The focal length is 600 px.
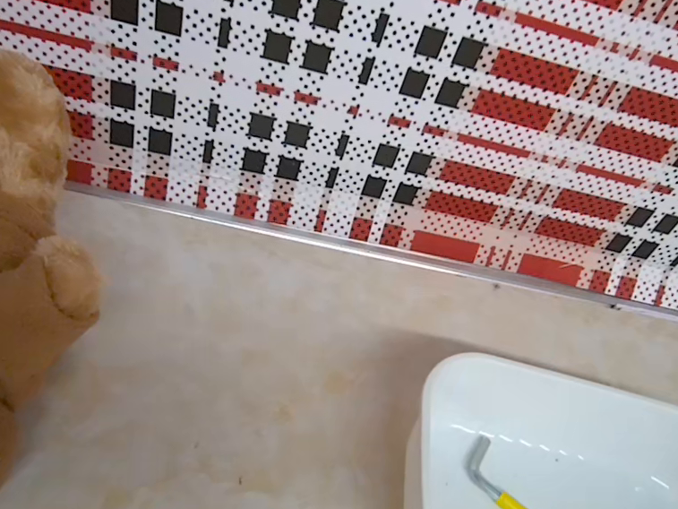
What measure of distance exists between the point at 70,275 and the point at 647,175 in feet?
1.635

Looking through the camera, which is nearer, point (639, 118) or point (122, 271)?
point (122, 271)

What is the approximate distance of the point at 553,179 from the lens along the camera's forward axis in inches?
22.04

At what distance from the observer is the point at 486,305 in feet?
1.805

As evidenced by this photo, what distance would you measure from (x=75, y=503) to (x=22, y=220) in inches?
5.83

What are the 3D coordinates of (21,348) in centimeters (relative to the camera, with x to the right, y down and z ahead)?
(-14.8, 4.1, 27.8)

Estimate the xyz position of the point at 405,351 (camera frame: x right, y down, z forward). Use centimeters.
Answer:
(5.3, 7.4, 48.0)

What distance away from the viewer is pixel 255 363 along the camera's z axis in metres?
0.429

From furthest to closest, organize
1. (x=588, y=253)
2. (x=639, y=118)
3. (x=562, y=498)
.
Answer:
(x=588, y=253)
(x=639, y=118)
(x=562, y=498)

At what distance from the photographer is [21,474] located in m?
0.331

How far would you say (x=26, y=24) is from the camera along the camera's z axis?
17.53 inches

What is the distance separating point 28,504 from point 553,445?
1.150ft

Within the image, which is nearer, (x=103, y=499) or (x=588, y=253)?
(x=103, y=499)

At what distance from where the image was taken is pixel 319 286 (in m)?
0.501

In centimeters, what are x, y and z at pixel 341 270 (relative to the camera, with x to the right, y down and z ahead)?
(0.3, 1.4, 52.2)

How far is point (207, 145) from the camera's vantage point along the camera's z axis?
0.522m

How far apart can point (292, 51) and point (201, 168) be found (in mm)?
132

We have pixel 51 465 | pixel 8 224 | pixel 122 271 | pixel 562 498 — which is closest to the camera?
pixel 8 224

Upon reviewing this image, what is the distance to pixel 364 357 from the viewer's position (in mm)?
464

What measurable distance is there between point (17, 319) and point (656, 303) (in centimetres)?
63.4

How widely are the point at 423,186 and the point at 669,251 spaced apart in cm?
27.3

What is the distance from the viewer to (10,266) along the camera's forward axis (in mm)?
300
